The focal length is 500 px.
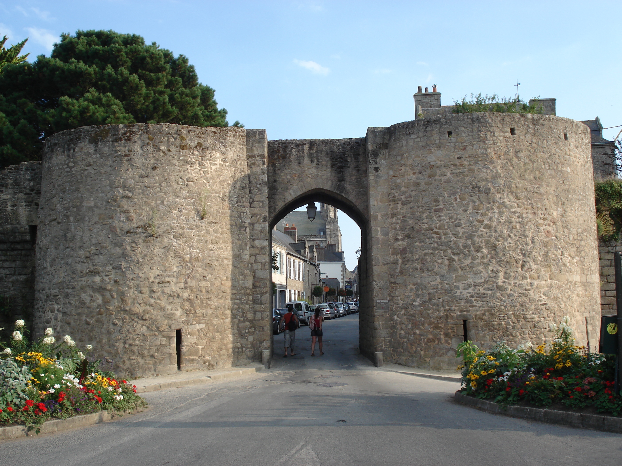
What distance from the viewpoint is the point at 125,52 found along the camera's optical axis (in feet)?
62.8

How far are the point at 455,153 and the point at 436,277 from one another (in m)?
3.07

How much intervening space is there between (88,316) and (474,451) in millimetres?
9017

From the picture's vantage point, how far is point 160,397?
8680 millimetres

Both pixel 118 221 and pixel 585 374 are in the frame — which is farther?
pixel 118 221

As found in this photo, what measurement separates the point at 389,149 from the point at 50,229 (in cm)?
859

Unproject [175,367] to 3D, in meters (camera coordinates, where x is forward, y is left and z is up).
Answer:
(10.94, 3.00, -2.98)

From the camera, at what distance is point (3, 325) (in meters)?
12.5

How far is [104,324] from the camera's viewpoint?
10914 millimetres

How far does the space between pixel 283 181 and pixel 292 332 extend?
14.3 feet

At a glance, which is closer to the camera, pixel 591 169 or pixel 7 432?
pixel 7 432

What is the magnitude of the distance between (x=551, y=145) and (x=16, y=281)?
14031mm

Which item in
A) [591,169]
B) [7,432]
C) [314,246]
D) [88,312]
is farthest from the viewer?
[314,246]

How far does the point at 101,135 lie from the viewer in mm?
11586

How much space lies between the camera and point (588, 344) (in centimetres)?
1182

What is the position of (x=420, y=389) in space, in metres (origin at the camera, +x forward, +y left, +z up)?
(9.05, -2.00, -2.87)

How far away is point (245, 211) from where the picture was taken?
1255 centimetres

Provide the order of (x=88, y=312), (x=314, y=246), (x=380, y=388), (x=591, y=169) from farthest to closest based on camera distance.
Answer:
(x=314, y=246)
(x=591, y=169)
(x=88, y=312)
(x=380, y=388)

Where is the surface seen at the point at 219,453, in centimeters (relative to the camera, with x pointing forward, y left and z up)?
(482, 89, -215)

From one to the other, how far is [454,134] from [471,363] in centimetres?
609

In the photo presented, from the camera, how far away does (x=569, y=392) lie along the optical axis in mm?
6359

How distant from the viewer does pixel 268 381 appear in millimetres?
10102
